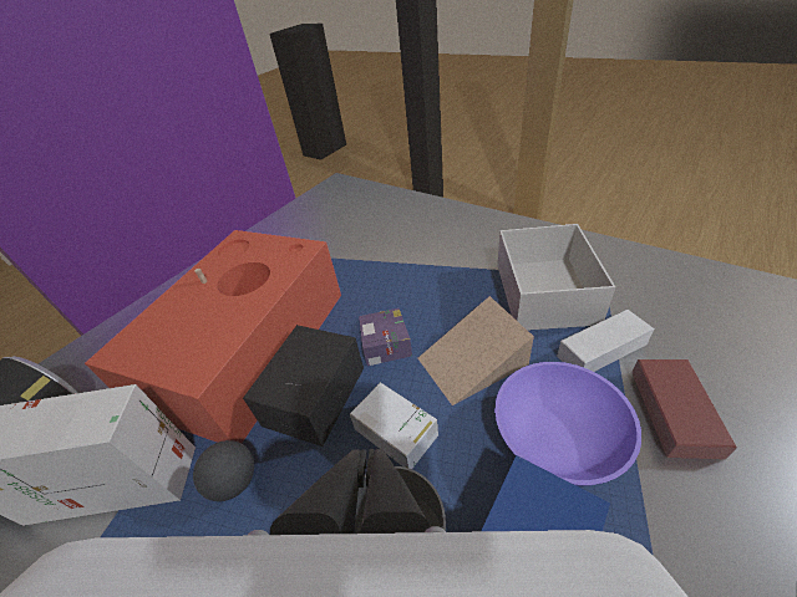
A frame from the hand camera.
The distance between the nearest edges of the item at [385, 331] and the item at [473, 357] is 0.2 inches.
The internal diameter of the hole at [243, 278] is 2.0 inches.
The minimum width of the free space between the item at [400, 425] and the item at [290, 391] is 0.8 inches.
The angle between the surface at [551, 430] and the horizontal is 0 deg.
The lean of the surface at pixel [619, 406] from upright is 24 deg.
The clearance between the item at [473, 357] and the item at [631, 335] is 1.1 inches.
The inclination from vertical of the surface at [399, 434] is 90 deg.
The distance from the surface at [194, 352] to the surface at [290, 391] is 3.3 inches.
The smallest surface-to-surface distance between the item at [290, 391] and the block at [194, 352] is 0.3 inches.
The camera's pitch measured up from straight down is 48 deg.
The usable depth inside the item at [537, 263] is 1.9 inches.
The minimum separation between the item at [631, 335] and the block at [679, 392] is 0.6 inches.
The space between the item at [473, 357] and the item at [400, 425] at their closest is 1.2 inches.
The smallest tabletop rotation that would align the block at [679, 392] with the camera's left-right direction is 85 deg.
